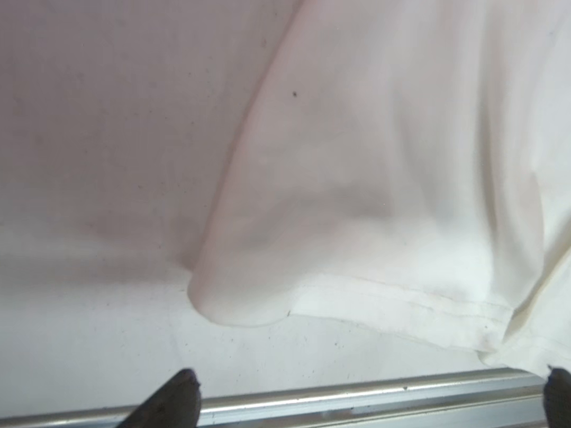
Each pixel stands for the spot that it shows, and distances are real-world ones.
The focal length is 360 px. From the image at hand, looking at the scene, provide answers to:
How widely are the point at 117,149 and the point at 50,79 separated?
0.071 feet

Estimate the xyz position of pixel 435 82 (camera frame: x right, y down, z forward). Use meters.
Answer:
(0.047, -0.039, 0.103)

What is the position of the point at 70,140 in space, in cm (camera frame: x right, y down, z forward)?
(-5.7, -2.0, 11.5)

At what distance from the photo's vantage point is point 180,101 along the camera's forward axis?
11.1cm

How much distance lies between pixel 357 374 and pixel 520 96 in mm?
130

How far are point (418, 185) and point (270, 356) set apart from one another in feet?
0.293

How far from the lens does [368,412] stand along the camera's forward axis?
0.581ft

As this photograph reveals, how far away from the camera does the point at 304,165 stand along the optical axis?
117 mm

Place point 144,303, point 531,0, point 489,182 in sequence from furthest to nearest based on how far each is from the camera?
point 144,303
point 489,182
point 531,0

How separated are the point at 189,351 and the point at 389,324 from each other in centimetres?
7.9

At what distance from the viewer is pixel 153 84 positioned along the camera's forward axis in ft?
0.357

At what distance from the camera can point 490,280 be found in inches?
5.54

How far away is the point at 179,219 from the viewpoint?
127 mm

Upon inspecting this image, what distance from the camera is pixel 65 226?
0.125m

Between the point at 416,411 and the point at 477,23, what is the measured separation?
6.87 inches

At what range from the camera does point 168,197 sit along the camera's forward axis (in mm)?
123

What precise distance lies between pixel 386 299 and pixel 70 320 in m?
0.110

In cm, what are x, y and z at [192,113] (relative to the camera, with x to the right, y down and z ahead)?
(-2.6, -2.8, 11.2)

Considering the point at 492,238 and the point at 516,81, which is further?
the point at 492,238

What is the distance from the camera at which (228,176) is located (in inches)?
4.74

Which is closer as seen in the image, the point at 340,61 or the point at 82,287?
the point at 340,61

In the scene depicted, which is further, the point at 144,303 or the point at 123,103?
the point at 144,303

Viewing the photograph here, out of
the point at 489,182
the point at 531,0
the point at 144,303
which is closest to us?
the point at 531,0
